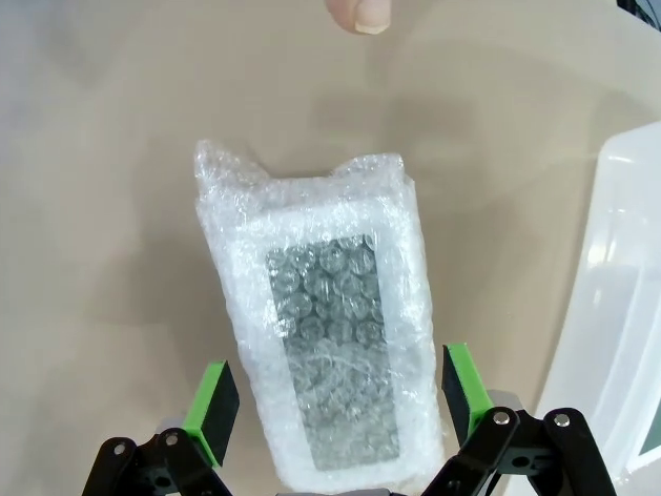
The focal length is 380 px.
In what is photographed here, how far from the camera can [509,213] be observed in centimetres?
19.4

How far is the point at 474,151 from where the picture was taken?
0.616 ft

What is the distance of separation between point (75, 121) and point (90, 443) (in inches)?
8.69

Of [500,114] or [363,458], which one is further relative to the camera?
[500,114]

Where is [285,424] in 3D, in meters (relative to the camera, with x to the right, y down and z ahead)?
(-0.019, 0.075, 0.151)

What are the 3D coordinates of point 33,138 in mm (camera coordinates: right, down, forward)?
(-181, -68, 176)

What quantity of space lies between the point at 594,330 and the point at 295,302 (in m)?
0.18

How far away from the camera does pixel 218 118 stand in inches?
7.11

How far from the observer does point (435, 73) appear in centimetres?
18.0

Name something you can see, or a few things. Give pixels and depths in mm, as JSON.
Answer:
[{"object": "wrap", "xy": [329, 347], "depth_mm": 145}]

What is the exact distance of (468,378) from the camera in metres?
0.11

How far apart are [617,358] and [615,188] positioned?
99 millimetres

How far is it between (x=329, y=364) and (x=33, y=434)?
0.885 feet

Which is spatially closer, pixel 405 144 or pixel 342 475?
pixel 342 475

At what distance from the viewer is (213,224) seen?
0.453 ft

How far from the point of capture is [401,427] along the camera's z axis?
0.504ft

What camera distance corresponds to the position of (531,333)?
207 millimetres
